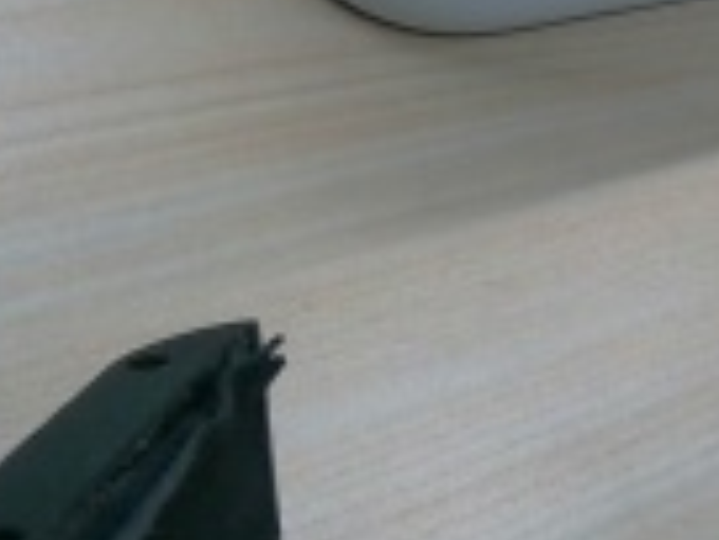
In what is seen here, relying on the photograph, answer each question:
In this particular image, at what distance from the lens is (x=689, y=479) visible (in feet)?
0.537

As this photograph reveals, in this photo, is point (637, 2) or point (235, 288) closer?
point (235, 288)

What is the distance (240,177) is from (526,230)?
0.150ft

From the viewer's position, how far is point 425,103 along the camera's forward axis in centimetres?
20.3

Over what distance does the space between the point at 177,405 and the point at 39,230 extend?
0.308 feet

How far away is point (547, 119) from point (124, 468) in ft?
0.479

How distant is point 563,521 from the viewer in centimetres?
15.6

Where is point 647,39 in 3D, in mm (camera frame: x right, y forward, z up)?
(59, 228, 47)

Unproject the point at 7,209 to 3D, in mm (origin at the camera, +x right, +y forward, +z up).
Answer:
(-47, 172, 8)

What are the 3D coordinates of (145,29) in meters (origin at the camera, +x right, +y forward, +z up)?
(-0.033, 0.199, 0.039)

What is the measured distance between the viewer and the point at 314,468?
0.507 ft

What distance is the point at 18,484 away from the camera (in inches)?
2.83

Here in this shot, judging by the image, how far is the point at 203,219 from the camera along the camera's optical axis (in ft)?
0.581

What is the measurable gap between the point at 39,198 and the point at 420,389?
59 millimetres

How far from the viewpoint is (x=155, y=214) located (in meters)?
0.176

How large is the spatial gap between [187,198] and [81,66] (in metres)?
0.030

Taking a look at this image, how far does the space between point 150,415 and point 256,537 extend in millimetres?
17

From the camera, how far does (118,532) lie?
0.236 ft

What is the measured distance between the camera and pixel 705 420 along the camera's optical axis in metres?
0.171

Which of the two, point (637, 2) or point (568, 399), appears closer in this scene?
point (568, 399)
